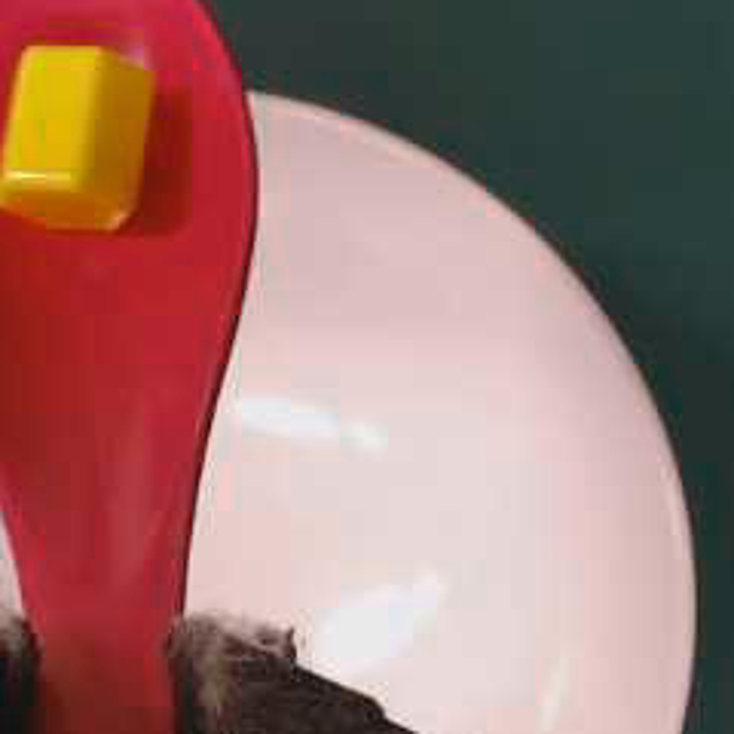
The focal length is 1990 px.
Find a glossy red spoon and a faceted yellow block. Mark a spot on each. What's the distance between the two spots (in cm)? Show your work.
Glossy red spoon: pixel (81, 347), depth ≈ 17.1 cm
Faceted yellow block: pixel (71, 136), depth ≈ 16.7 cm
Gap across the image ≈ 1.7 cm
Depth gap = 17.1 - 16.7 = 0.4 cm
Straight-line distance = √(gap across the image² + depth gap²) = √(1.7² + 0.4²) = 1.7 cm
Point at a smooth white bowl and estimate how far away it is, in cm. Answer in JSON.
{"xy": [451, 503], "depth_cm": 32.1}
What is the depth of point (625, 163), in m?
0.347
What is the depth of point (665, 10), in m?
0.349
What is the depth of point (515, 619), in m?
0.309
